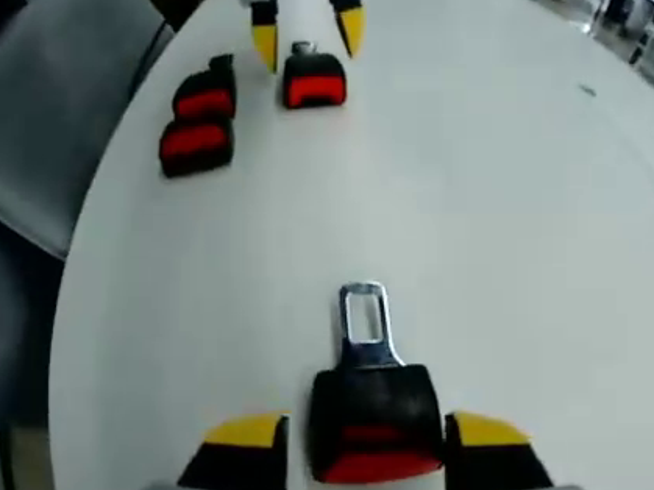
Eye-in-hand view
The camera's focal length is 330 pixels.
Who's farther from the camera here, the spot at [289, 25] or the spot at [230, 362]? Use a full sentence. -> Between the spot at [289, 25] and the spot at [230, 362], the one lying at greater depth is the spot at [289, 25].
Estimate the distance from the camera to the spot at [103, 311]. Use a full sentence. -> In this image, the depth of the spot at [103, 311] is roughly 16.0 centimeters.
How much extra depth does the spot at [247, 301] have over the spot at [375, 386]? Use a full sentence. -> From the camera, the spot at [247, 301] is more distant than the spot at [375, 386] by 4.9 centimeters.
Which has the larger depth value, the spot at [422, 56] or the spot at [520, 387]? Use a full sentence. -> Between the spot at [422, 56] and the spot at [520, 387], the more distant from the lens is the spot at [422, 56].
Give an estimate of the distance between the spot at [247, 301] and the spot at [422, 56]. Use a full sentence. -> The 3D distance between the spot at [247, 301] and the spot at [422, 56] comes to 34.4 centimeters.
